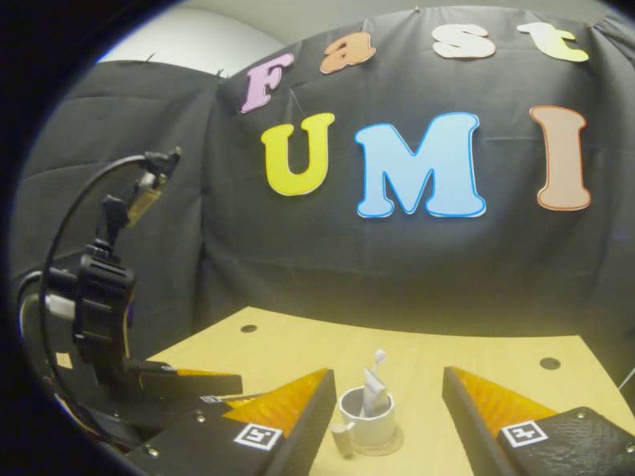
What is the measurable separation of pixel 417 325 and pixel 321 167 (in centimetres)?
61.7

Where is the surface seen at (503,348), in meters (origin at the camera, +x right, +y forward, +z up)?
(0.430, 0.438, -0.303)

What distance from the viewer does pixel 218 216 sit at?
1.065 meters

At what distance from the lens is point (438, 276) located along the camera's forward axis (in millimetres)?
582

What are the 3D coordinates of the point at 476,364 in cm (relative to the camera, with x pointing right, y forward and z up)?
(32.9, 41.4, -31.4)

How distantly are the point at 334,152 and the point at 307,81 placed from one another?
0.390m

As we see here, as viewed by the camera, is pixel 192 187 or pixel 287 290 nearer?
pixel 287 290

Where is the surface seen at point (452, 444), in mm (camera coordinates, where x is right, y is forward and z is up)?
(160, 209, -330)

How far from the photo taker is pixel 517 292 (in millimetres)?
462

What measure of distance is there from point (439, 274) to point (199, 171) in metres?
1.100

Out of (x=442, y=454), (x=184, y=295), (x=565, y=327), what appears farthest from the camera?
(x=184, y=295)

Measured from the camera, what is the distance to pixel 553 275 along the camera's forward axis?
40.1 cm

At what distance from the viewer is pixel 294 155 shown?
2.803 ft

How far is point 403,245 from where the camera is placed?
63.8cm

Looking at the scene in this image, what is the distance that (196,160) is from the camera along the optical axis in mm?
1056

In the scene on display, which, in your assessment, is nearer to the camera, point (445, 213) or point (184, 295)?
point (445, 213)

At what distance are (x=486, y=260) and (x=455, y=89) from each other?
522mm

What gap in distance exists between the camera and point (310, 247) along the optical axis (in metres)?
0.841

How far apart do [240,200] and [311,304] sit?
1.739 ft

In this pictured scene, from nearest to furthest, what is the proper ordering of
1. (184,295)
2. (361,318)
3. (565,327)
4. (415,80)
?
(565,327)
(415,80)
(361,318)
(184,295)

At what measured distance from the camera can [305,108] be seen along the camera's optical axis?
0.816 m

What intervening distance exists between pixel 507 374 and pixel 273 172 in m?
0.965

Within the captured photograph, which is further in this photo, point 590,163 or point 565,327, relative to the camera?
point 565,327
